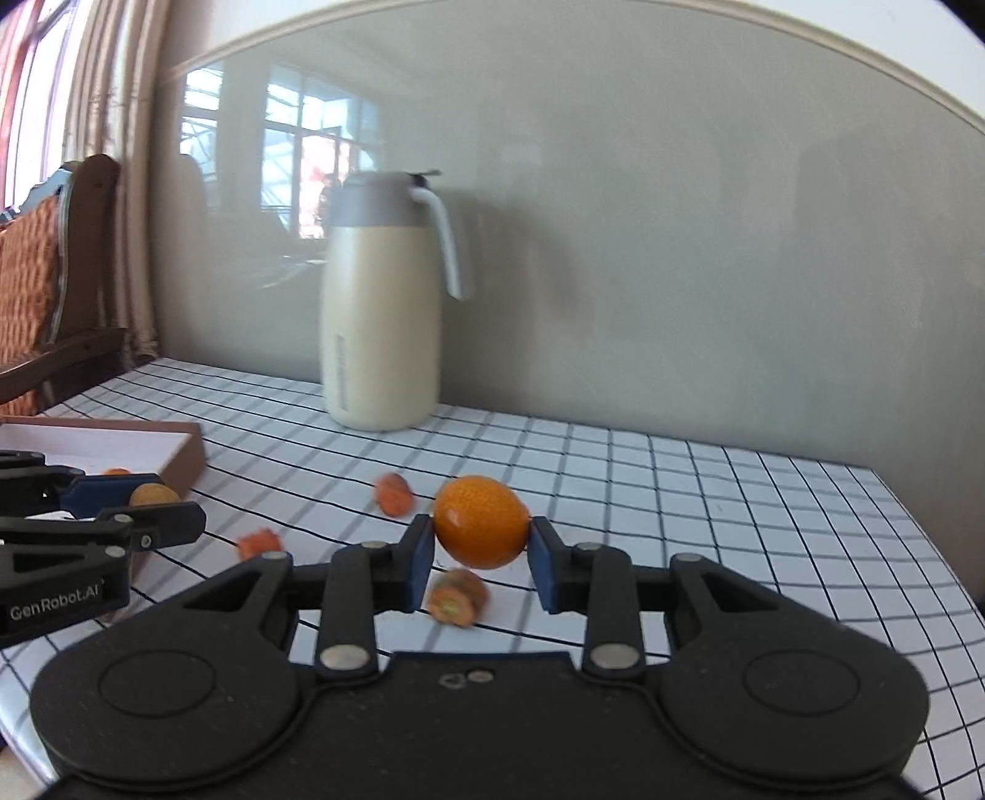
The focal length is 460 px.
If an editor dragged the two together until they overlapped, respecting occlusion by depth, which of the smooth orange fruit at (480,520) or the grey lid at (370,198) would get covered?
Answer: the grey lid
Would it be a mistake to say the grey lid at (370,198) is bigger than the smooth orange fruit at (480,520)?
Answer: no
